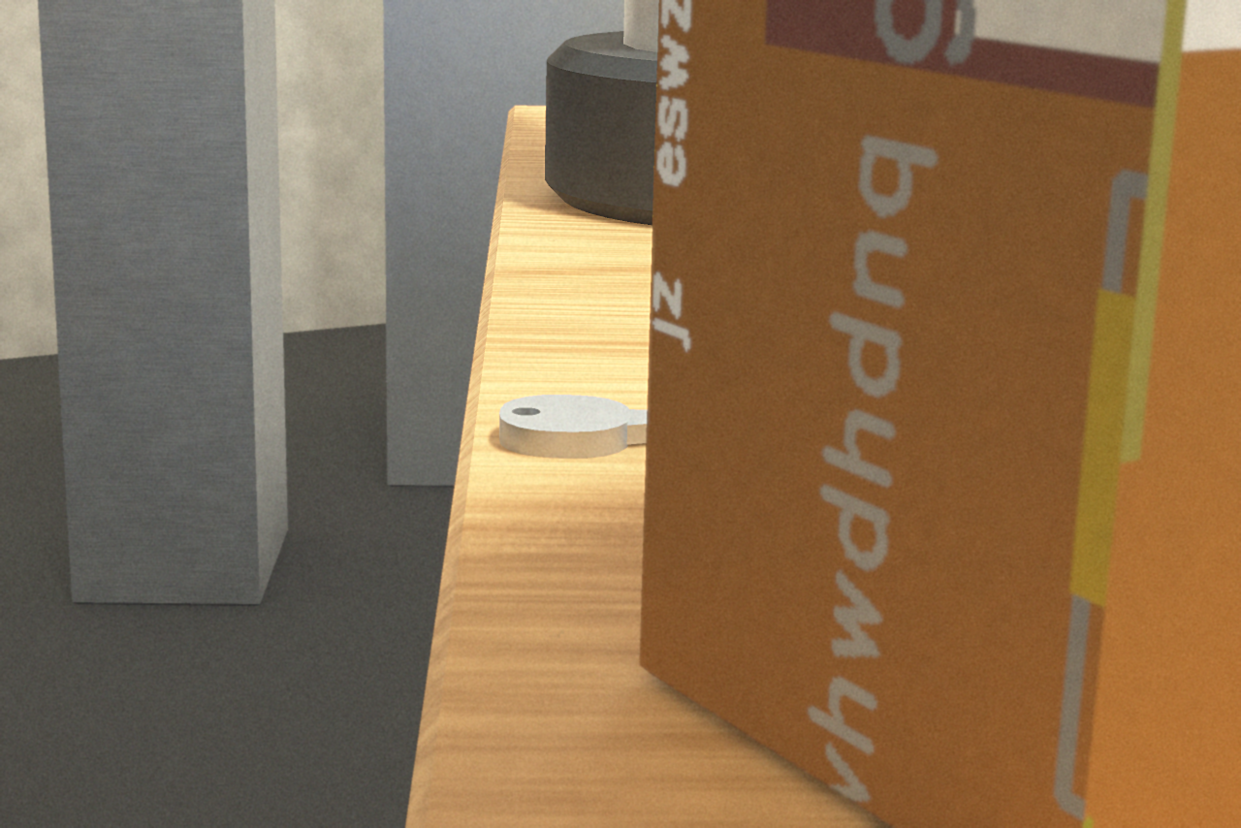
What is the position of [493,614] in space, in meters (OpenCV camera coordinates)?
(-0.014, 0.022, 0.213)

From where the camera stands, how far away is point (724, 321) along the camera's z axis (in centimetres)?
17.7

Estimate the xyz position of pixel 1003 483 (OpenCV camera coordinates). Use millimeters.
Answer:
(29, 5, 149)

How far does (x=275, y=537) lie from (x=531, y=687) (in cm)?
199.9

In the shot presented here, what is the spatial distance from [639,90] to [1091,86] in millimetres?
283

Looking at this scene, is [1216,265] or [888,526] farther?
[888,526]

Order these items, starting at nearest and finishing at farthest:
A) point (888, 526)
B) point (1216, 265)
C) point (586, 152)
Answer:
point (1216, 265) → point (888, 526) → point (586, 152)

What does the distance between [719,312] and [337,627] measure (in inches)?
73.06

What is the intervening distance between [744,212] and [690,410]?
0.021 m

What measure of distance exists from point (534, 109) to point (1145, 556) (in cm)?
46.9

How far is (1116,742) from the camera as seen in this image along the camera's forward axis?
147 mm

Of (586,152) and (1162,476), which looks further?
(586,152)

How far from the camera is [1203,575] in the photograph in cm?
14.8

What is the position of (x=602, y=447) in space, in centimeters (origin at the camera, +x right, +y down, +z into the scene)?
(-0.2, 0.5, 26.6)

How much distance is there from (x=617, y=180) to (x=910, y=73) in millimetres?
272

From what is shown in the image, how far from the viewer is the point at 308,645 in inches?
76.83

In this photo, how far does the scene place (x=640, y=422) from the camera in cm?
27.1

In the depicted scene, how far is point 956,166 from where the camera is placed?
0.149 metres

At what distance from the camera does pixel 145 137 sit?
1.901m

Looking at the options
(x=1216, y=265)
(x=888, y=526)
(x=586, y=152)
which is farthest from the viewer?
(x=586, y=152)

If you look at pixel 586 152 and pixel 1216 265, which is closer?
pixel 1216 265

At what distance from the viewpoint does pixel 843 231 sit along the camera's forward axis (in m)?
0.161

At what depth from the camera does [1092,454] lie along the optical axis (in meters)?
0.141
